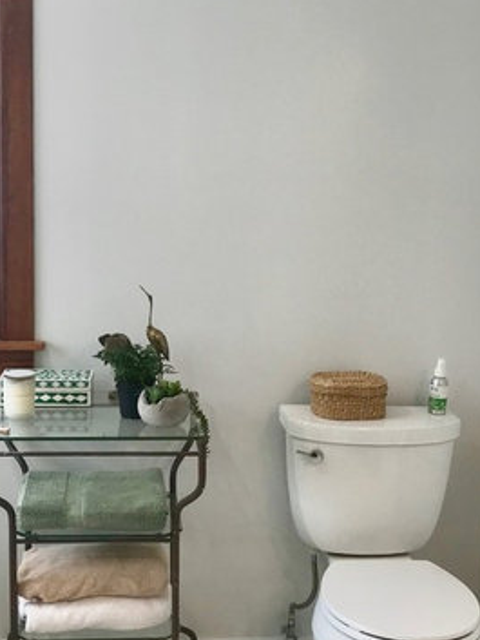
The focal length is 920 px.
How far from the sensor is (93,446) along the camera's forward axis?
7.77 ft

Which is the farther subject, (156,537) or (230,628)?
(230,628)

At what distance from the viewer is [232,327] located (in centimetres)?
250

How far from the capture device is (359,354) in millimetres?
2555

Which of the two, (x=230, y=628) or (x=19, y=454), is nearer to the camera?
(x=19, y=454)

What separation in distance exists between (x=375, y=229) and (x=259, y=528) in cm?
90

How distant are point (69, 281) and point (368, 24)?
41.3 inches

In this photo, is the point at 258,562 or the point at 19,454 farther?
the point at 258,562

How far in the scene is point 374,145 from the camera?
97.3 inches

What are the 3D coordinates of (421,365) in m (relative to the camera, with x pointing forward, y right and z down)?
(2.58, 0.50, 0.13)

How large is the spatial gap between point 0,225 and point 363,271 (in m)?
0.99

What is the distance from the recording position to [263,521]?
8.56ft

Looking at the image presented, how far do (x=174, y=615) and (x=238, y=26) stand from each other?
59.0 inches

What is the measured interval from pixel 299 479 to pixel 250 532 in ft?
1.00

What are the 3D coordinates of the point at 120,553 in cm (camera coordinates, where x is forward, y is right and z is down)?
(226, -29, 57)

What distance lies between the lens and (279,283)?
2.50 meters

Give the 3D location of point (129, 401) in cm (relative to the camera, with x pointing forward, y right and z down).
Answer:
(229, -28, 20)

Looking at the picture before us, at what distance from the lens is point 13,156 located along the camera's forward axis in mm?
2372

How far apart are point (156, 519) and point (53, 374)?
0.48m

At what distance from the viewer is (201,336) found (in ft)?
8.20

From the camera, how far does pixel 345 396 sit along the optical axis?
236 centimetres
